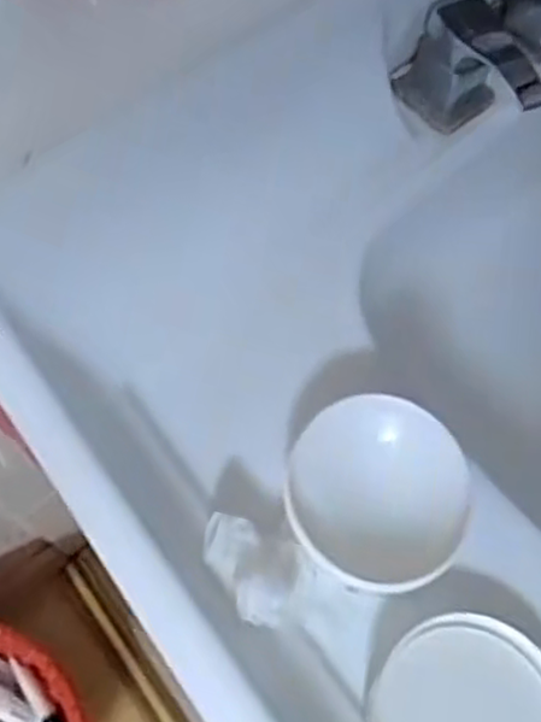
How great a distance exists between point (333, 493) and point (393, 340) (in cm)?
25.5

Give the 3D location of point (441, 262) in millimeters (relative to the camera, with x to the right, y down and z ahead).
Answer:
(153, -89, 688)

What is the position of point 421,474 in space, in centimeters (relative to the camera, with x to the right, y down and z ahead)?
(8.4, 6.0, 44.8)

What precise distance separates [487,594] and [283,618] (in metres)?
0.115

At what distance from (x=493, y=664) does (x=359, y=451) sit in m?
0.124

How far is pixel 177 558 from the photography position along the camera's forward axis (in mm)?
429

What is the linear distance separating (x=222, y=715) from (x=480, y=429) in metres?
0.334

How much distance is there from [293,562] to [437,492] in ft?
0.285

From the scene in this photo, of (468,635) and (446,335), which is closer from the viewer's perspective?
(468,635)

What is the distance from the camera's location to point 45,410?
0.451 meters

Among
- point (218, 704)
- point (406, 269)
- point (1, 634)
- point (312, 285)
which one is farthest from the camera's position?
point (1, 634)

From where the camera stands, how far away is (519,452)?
2.119ft

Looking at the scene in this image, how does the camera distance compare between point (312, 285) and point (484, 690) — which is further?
point (312, 285)

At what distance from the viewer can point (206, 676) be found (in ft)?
1.334

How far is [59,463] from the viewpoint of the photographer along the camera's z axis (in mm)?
448

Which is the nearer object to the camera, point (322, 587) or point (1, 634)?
point (322, 587)

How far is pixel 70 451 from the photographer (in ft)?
1.462

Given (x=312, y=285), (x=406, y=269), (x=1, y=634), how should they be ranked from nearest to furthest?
(x=312, y=285), (x=406, y=269), (x=1, y=634)

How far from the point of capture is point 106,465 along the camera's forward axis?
44.3 cm

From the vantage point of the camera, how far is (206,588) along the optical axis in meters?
0.426

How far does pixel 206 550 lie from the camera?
0.440m

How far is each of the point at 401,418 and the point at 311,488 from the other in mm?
66

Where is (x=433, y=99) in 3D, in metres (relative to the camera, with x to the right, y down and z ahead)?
(0.126, -0.201, 0.574)
